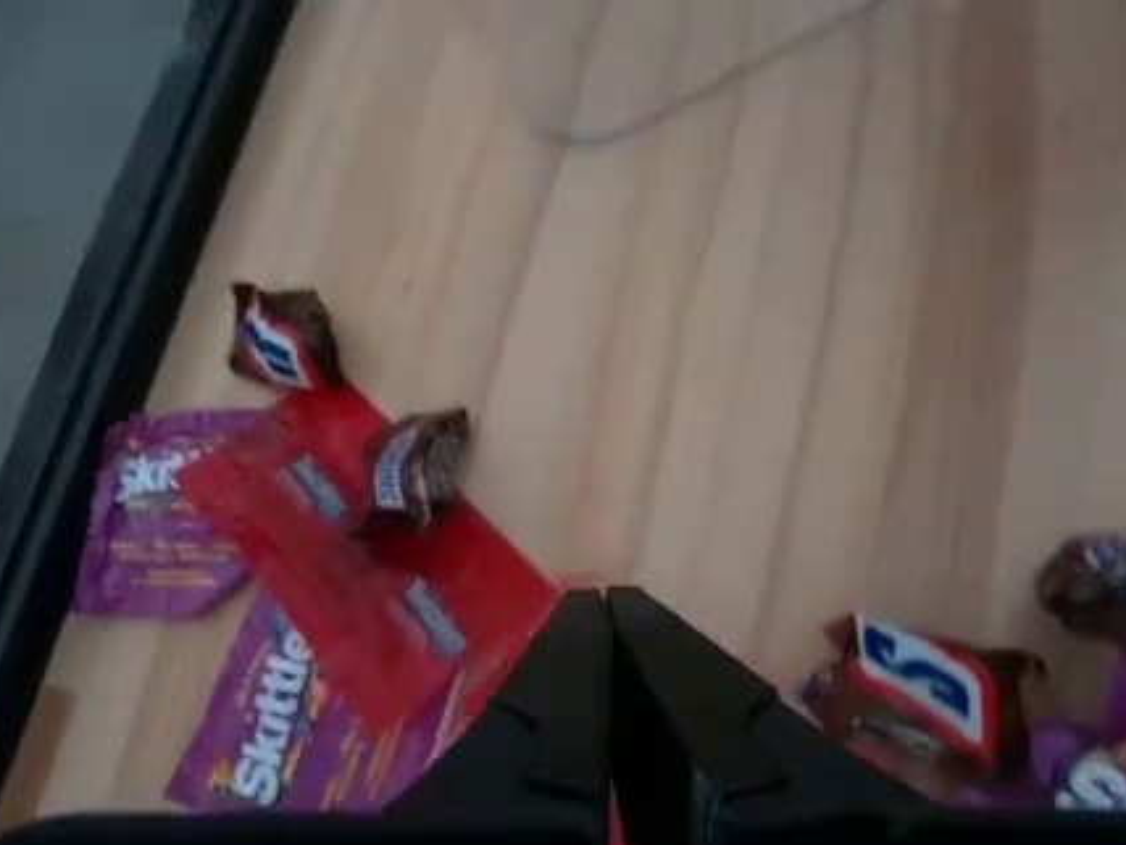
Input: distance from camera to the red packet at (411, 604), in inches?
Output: Approximately 9.7 inches.
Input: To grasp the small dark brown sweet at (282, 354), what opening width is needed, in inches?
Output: Around 1.4 inches, I'd say.
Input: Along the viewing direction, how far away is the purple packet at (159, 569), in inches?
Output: About 10.8 inches from the camera.
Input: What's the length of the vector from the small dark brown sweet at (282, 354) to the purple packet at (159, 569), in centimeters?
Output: Somewhere around 8.0 centimeters.
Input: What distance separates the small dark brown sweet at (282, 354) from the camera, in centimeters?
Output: Estimated at 27.6 centimeters.
